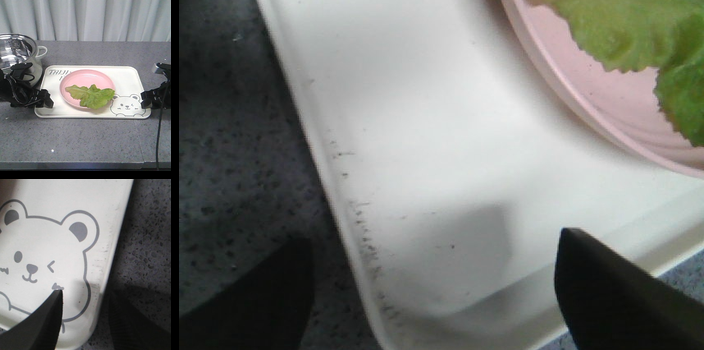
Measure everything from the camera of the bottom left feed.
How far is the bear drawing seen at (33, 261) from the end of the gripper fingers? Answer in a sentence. The gap between the jaw tips and the bear drawing seen at (33, 261) is about 5.7 cm.
